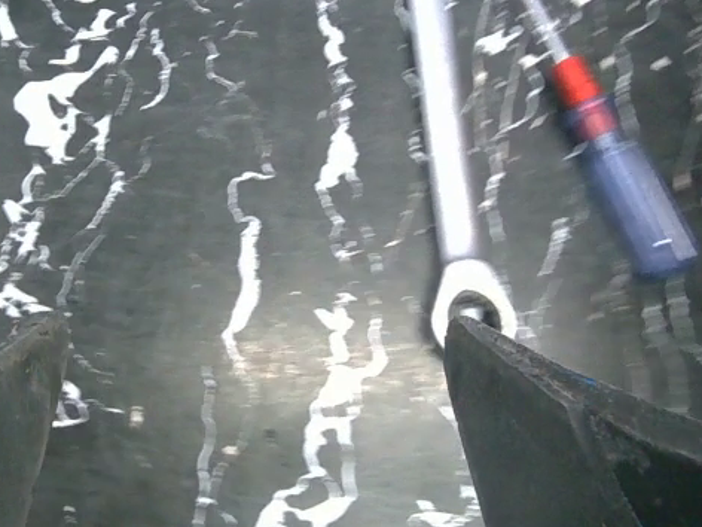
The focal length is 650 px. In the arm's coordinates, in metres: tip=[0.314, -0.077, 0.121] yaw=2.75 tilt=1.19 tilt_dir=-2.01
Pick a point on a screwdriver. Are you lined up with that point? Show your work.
Screwdriver: at (635, 198)
Spot straight below the gripper: (225, 380)
Gap right in the picture ≈ 0.172 m
Gap up in the picture ≈ 0.078 m
Picture right, in the arm's axes = (cos(yaw), sin(yaw)) = (cos(2.75), sin(2.75)) = (-0.924, 0.382)
Picture up, in the arm's axes = (-sin(yaw), cos(yaw)) = (-0.382, -0.924)
Move = gap right * picture right + gap up * picture up = 0.172 * (-0.924, 0.382) + 0.078 * (-0.382, -0.924) = (-0.189, -0.006) m
New position = tip + move = (0.314, -0.077) + (-0.189, -0.006) = (0.125, -0.083) m
Distance to move = sqrt((-0.189)^2 + (-0.006)^2) = 0.189 m
Lined up (within 0.02 m)? 0.189 >= 0.02, so no
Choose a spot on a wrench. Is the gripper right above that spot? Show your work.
Wrench: at (461, 298)
Spot straight below the gripper: (225, 380)
Gap right in the picture ≈ 0.093 m
Gap up in the picture ≈ 0.033 m
Picture right, in the arm's axes = (cos(yaw), sin(yaw)) = (cos(2.75), sin(2.75)) = (-0.924, 0.382)
Picture up, in the arm's axes = (-sin(yaw), cos(yaw)) = (-0.382, -0.924)
Move = gap right * picture right + gap up * picture up = 0.093 * (-0.924, 0.382) + 0.033 * (-0.382, -0.924) = (-0.099, 0.005) m
New position = tip + move = (0.314, -0.077) + (-0.099, 0.005) = (0.215, -0.072) m
Distance to move = sqrt((-0.099)^2 + 0.005^2) = 0.099 m
Lined up (within 0.02 m)? 0.099 >= 0.02, so no
